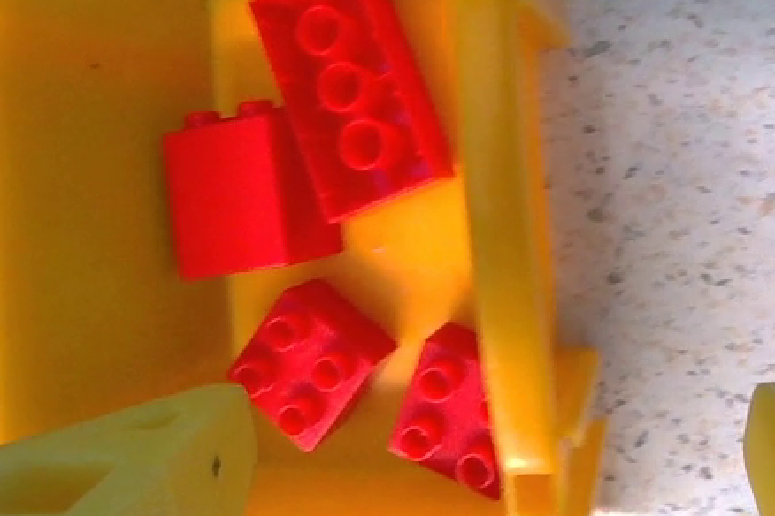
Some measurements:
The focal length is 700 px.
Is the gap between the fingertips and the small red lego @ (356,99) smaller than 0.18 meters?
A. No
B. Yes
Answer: B
